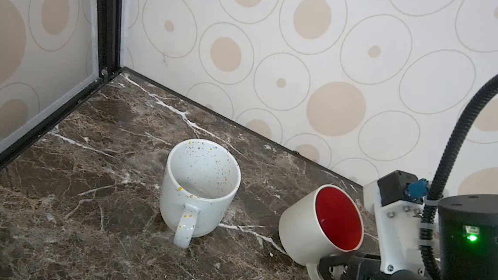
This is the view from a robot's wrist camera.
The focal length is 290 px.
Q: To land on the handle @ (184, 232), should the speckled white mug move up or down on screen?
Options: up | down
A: down
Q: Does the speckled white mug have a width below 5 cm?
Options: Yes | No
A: No
